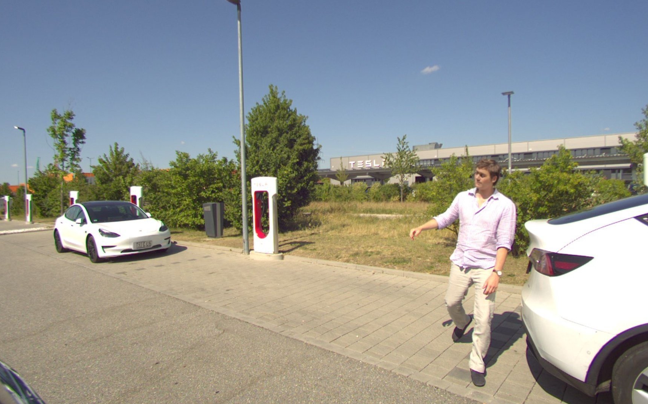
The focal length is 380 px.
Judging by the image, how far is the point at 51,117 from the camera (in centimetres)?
1954

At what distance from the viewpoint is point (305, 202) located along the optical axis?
53.0 feet

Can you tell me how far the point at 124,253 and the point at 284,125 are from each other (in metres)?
8.62

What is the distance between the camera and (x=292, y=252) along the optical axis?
28.8ft

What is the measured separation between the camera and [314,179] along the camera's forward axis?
1625 cm

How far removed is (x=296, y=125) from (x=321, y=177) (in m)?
2.43

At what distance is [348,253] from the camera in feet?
26.7

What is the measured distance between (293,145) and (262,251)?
8.24m

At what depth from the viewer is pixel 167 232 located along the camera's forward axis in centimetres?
976

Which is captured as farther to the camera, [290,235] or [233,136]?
[233,136]

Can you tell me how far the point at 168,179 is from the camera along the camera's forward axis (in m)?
15.4

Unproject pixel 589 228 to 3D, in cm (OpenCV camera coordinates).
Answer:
(175, 17, 254)

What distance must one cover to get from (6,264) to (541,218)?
35.8ft

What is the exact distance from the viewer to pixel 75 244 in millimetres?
9728

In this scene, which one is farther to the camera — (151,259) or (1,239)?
(1,239)

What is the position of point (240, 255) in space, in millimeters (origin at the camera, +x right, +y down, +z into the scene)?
(-2003, 1240, 9005)

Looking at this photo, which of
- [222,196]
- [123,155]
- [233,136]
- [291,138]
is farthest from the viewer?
[123,155]

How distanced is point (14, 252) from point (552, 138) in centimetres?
6744

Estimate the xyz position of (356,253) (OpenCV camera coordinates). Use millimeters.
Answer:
(684, 1047, 7963)

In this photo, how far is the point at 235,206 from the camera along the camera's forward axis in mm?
13301

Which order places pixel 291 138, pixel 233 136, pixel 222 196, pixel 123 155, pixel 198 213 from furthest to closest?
pixel 123 155
pixel 233 136
pixel 291 138
pixel 198 213
pixel 222 196

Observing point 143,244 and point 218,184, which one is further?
point 218,184

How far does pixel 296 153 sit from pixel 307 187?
5.30ft
